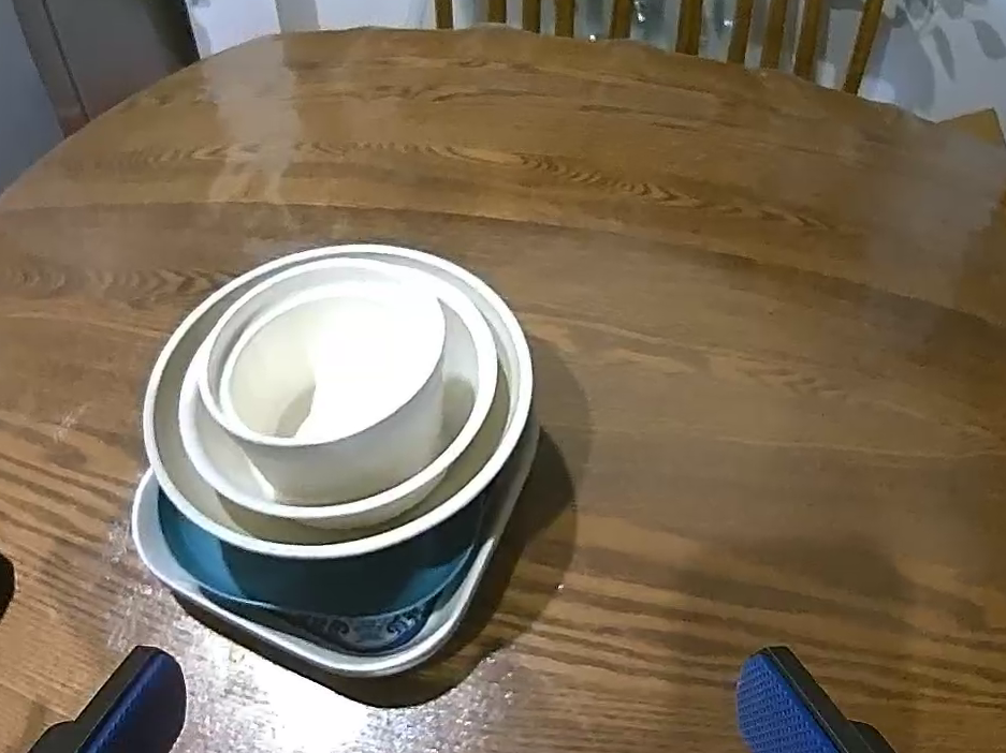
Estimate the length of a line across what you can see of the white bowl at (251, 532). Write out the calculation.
True size ≈ 13.7 cm
Opposite edges: (149, 461), (525, 341)
Size in the image = √((525 − 149)² + (461 − 341)²) = 395 px
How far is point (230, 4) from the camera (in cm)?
111.7
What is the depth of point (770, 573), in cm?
25.1
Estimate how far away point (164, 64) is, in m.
1.18
